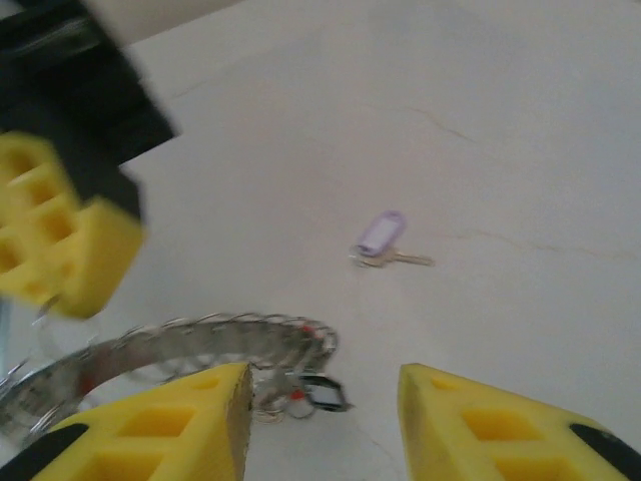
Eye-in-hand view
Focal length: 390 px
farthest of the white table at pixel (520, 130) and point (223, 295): white table at pixel (520, 130)
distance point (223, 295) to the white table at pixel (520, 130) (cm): 29.3
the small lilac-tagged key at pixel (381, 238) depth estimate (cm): 30.5
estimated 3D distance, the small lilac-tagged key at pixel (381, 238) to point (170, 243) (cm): 17.9
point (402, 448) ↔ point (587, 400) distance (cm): 10.6
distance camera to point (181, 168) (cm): 39.7
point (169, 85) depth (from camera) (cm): 50.4
